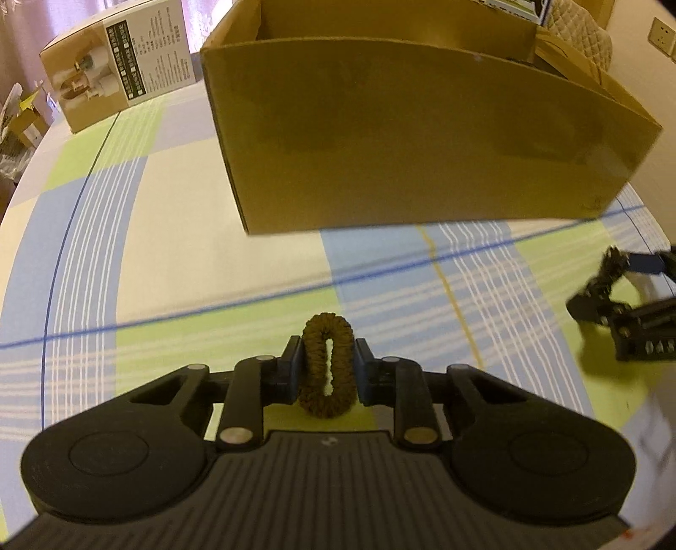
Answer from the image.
**Question:** What depth would a depth sensor at the camera report for the printed carton at 123,71? Report lengths in cm. Reply in plain English.
**Answer:** It's about 25.3 centimeters away.

**Question:** What's the camera depth reading for the checked tablecloth at 177,236? Report lengths in cm. Reply in plain English.
**Answer:** Estimated at 20.1 centimeters.

**Question:** The point at 338,97 closer than 16 centimeters to the lens? Return a boolean.
**Answer:** True

**Question:** Kindly provide the distance between the checked tablecloth at 177,236 and the printed carton at 123,71. Report lengths in cm. Reply in plain English.
**Answer:** Approximately 25.2 centimeters.

**Question:** Which is the far one, the point at 323,371 or the point at 127,149? Reply in plain English.
**Answer:** The point at 127,149 is the more distant one.

**Question:** For this image, determine the depth of the point at 110,134. Report lengths in cm. Reply in plain English.
**Answer:** Looks like 27.0 centimeters.

